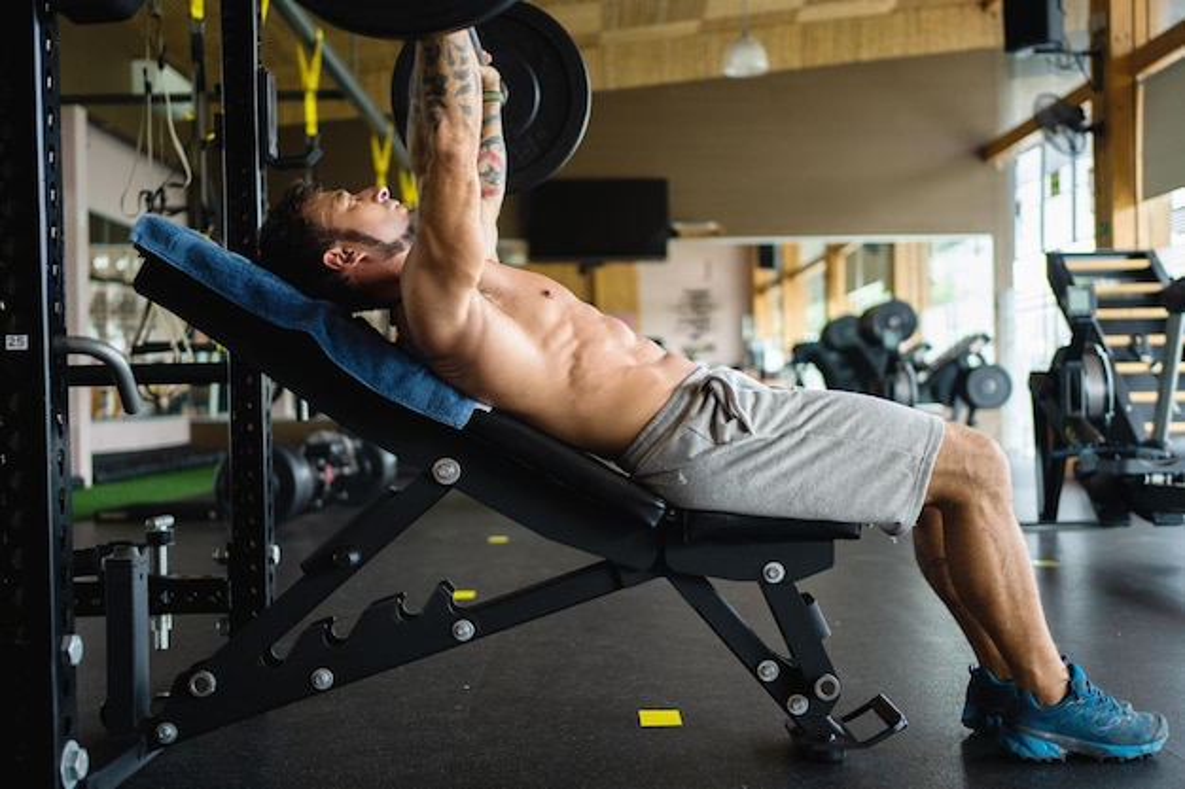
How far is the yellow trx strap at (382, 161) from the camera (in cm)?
549.0
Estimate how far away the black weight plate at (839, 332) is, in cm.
721.1
